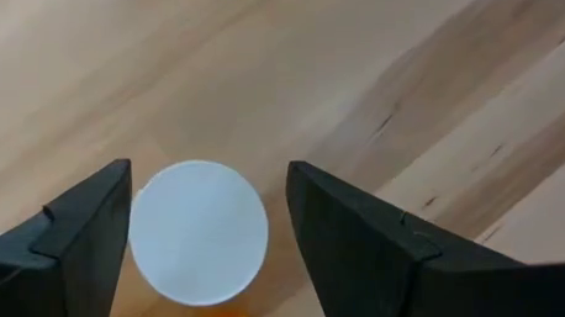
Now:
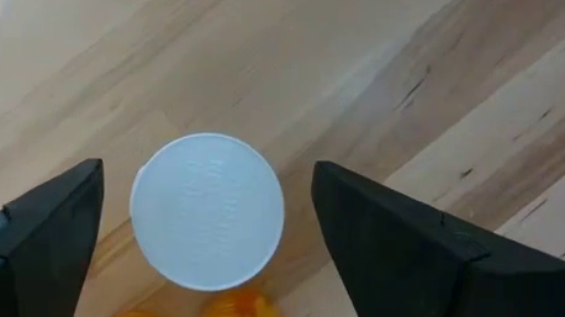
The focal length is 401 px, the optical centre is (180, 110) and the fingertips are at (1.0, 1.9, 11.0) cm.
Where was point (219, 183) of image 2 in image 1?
[209, 207]
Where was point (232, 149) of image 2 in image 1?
[221, 176]
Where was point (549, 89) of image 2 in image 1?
[501, 126]
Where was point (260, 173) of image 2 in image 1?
[246, 197]
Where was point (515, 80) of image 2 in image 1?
[472, 117]
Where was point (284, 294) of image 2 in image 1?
[265, 314]
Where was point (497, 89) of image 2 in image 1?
[457, 125]
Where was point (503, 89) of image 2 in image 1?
[462, 125]
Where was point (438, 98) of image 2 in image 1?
[405, 131]
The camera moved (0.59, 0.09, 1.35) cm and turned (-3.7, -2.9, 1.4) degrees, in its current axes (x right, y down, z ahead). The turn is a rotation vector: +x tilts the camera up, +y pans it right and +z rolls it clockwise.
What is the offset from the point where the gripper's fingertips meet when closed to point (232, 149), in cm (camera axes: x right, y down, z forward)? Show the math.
Same point in image 1: (221, 176)
Lens distortion: small, but the point shifts too little to triangulate reliably
Estimated depth ≈ 9.7 cm
Right of the camera = (x - centre x) × depth / focal length = (232 - 180) × 9.7 / 401 = 1.3 cm
Down from the camera = (y - centre y) × depth / focal length = (149 - 110) × 9.7 / 401 = 0.9 cm
From the fingertips = (right, down, depth) - fingertips = (1.3, 0.9, 9.7) - (1.0, 1.9, 11.0) = (0.3, -1.0, -1.3) cm
Would the fingertips close on that exact spot? maybe
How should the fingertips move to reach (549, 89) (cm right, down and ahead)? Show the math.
Same point in image 1: (501, 126)
Lens distortion: small
With the camera's turn undone = (501, 126) rotated by (3.7, 2.9, -1.4) degrees = (536, 92)
Disparity in x = 536 - 549 = -13 px
Pixels from centre = 536 - 180 = 356 px
Depth = (focal length × move right - pixels from centre × move ahead) / disparity = (401 × 0.59 - 356 × 1.35) / (-13) = (236.59 - 480.6) / (-13) = -244.01 / (-13) = 18.8 cm
Right of the camera ≈ 17.6 cm
Down from the camera ≈ -1.0 cm
From the fingertips = (right, down, depth) - fingertips = (17.6, -1.0, 18.8) - (1.0, 1.9, 11.0) = (16.6, -2.9, 7.8) cm
Would the fingertips close on that exact spot? no
